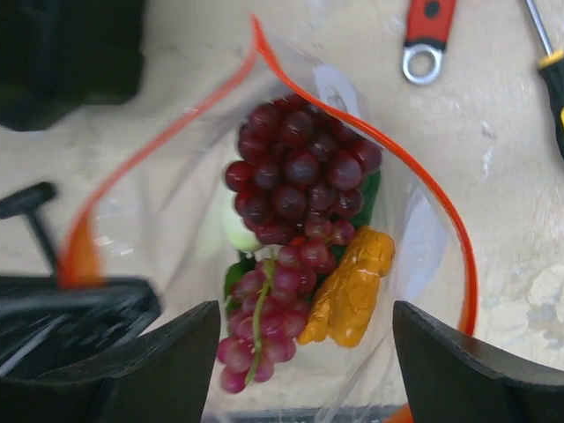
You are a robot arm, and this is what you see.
Which is at less depth: the spot at column 419, row 385 or the spot at column 112, row 159?
spot at column 419, row 385
The spot at column 303, row 271 closer than the spot at column 126, row 285?
no
Give me the depth of the spot at column 384, row 118. [millimeters] Number only.
327
What's the distance from my viewpoint to the spot at column 287, row 117 in millimeters? Number only.
232
Please tell me the depth of the spot at column 240, row 59 as seen from the camera. [millimeters] Number only.
351
what's the real distance the spot at column 112, row 159 to the spot at column 240, row 59
[millimeters] Number only.
172
Measure the spot at column 303, row 271 to the spot at column 419, row 385, straight line. [millimeters] Number only.
154
